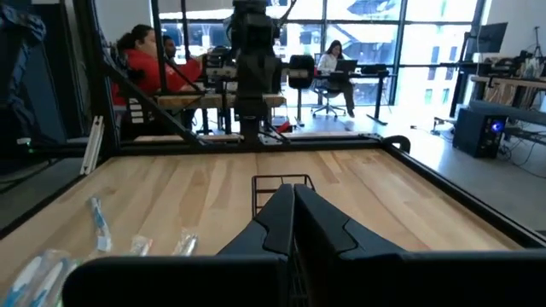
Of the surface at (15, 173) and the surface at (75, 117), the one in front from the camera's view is the surface at (15, 173).
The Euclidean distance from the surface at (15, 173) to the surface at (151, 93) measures 2.0 m.
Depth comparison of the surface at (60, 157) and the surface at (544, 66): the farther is the surface at (544, 66).
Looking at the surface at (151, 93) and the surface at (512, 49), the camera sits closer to the surface at (151, 93).
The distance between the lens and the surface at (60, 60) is 3.2 m.
